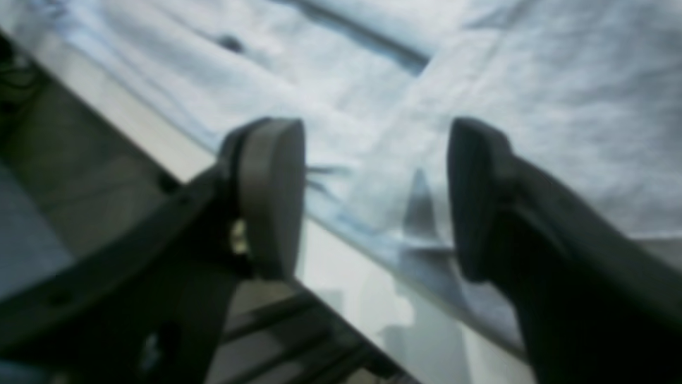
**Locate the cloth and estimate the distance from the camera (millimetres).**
(556,90), 128 mm

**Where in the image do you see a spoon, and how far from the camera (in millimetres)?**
I don't see a spoon.

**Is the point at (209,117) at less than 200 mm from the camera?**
Nope.

